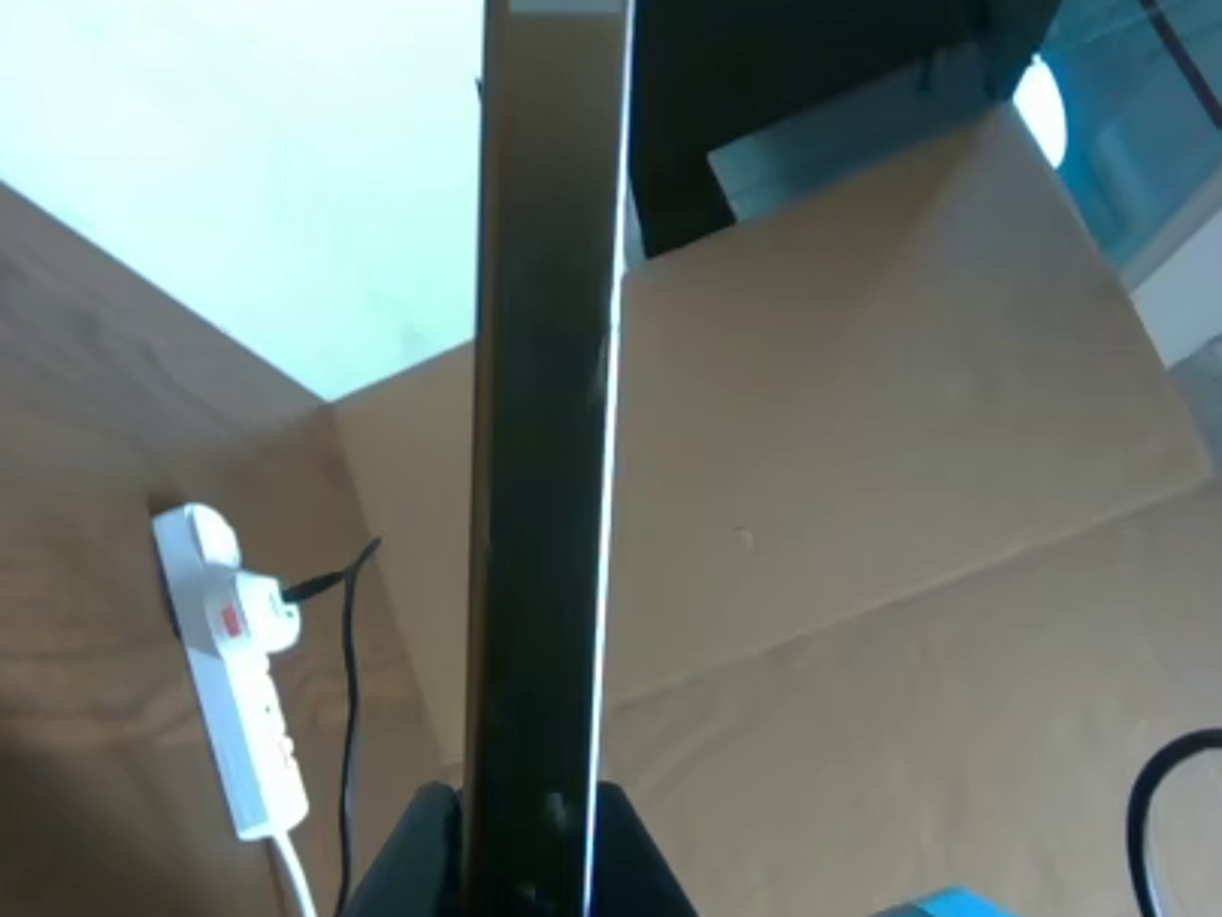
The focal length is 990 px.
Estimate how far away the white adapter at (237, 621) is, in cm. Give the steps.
Physical size ≈ 20.2 cm
Edges: (205, 506), (295, 823)
Size in the image = sqrt((295 - 205)^2 + (823 - 506)^2) = 330 px
Depth = focal length * physical size / size in the image = 990 * 20.2 / 330 = 60.6 cm
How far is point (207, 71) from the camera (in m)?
0.561
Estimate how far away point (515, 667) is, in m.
0.071
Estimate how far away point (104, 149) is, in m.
0.592
